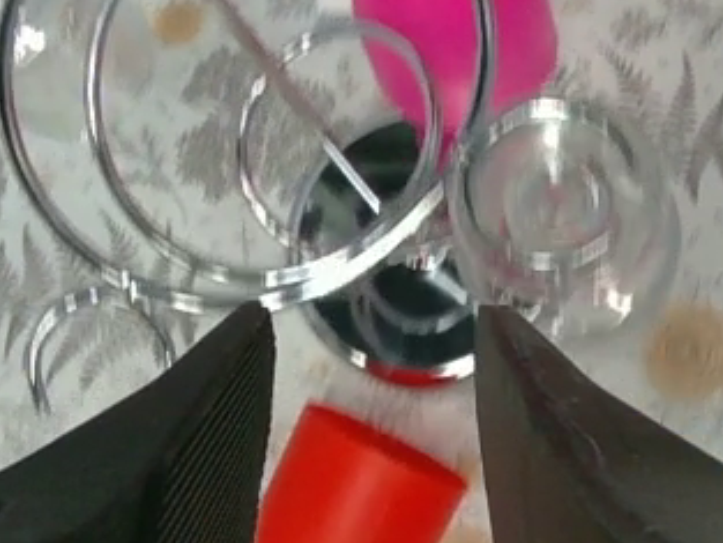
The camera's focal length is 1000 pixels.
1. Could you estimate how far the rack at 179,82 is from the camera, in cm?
56.6 centimeters
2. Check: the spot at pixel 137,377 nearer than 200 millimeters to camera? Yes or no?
no
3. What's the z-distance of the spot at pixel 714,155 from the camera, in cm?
48.3 centimeters
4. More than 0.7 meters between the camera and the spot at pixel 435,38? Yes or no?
no
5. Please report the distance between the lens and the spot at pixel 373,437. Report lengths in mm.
438 millimeters
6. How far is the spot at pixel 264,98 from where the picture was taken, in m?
0.549 meters
